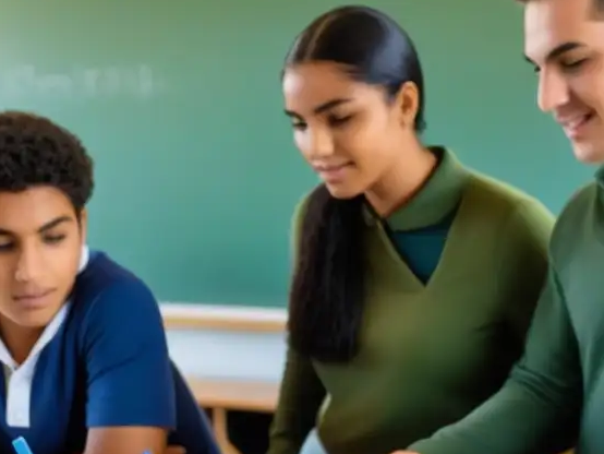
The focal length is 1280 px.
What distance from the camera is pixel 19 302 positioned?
178 cm

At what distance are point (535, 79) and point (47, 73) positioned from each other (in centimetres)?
149

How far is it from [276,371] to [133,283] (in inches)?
62.9

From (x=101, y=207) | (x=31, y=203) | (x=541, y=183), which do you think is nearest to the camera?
(x=31, y=203)

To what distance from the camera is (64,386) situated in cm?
181

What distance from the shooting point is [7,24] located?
3.83 m

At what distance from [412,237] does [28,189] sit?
58cm

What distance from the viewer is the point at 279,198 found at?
3.44m

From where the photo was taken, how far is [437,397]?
187cm

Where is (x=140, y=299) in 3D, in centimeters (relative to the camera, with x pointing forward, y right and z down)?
(184, -23, 10)

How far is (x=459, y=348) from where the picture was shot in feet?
6.10

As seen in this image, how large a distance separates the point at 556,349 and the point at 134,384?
22.7 inches

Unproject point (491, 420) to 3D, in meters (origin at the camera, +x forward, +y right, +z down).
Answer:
(1.67, 0.25, 0.25)

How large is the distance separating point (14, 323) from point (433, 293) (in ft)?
2.00

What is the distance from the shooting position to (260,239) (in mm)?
3476

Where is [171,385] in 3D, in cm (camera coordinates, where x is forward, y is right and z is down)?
(183, -19, 23)

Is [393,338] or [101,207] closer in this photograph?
[393,338]

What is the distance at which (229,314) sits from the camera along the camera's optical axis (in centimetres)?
349

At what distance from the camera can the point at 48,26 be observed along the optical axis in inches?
148

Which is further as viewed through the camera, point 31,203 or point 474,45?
point 474,45

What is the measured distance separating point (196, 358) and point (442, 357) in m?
1.78

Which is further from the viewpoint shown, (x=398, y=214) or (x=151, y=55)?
(x=151, y=55)

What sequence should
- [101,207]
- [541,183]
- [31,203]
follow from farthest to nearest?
[101,207] → [541,183] → [31,203]
